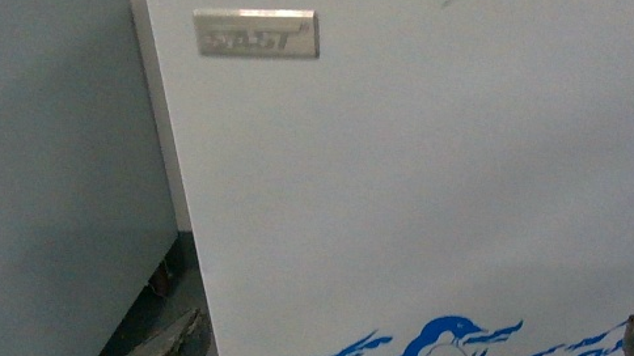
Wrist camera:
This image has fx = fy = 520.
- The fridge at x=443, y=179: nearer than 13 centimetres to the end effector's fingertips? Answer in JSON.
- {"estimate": false}
